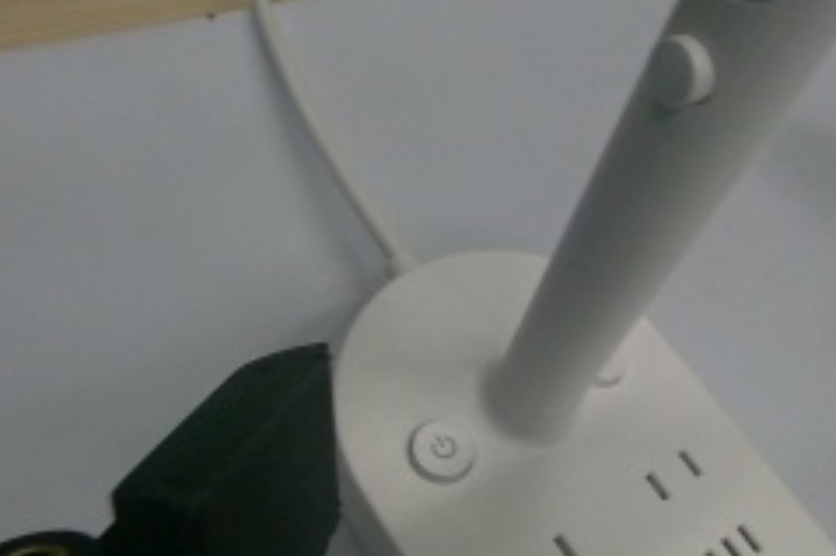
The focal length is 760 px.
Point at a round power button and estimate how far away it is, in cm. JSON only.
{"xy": [445, 452], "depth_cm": 18.2}
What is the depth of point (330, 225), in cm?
24.9
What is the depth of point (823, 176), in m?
0.332
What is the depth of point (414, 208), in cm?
26.3
